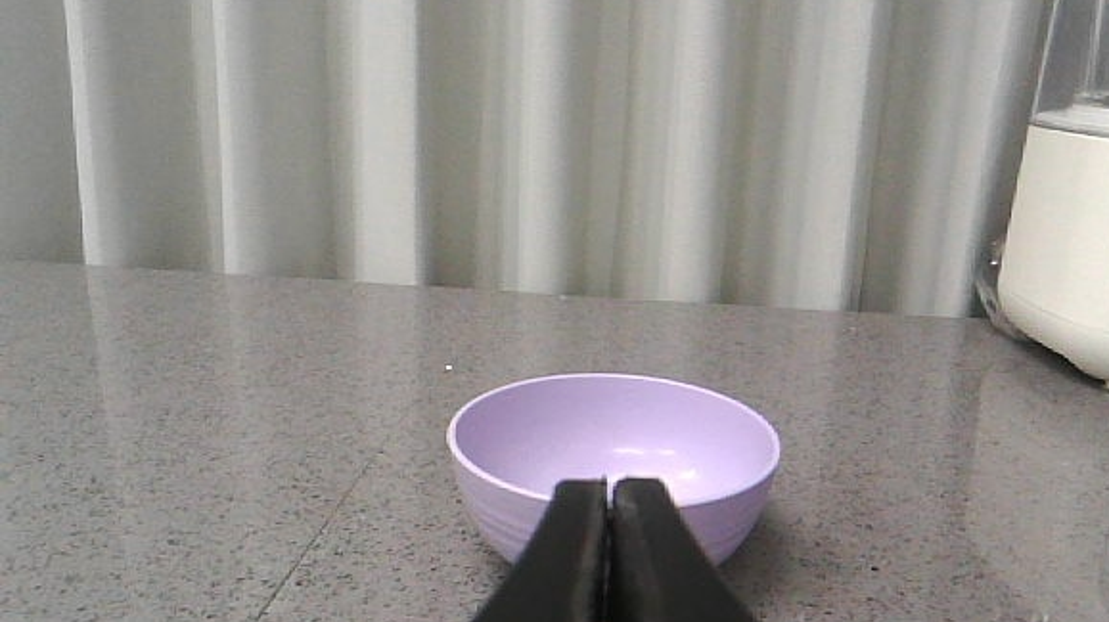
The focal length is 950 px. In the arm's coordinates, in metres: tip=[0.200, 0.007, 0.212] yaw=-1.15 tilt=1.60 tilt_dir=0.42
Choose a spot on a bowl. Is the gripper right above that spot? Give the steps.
Bowl: pixel (613, 427)
Spot straight below the gripper: below the picture
Gap right in the picture ~ 0.008 m
Gap up in the picture ~ 0.290 m
Picture right, in the arm's axes = (cos(yaw), sin(yaw)) = (cos(-1.15), sin(-1.15)) = (0.408, -0.913)
Picture up, in the arm's axes = (-sin(yaw), cos(yaw)) = (0.913, 0.408)
Move = gap right * picture right + gap up * picture up = 0.008 * (0.408, -0.913) + 0.290 * (0.913, 0.408) = (0.268, 0.111) m
Goal = tip + move = (0.200, 0.007) + (0.268, 0.111) = (0.468, 0.118) m
Distance to move = sqrt(0.268**2 + 0.111**2) = 0.290 m
Lined up (within 0.02 m)? 0.290 >= 0.02, so no
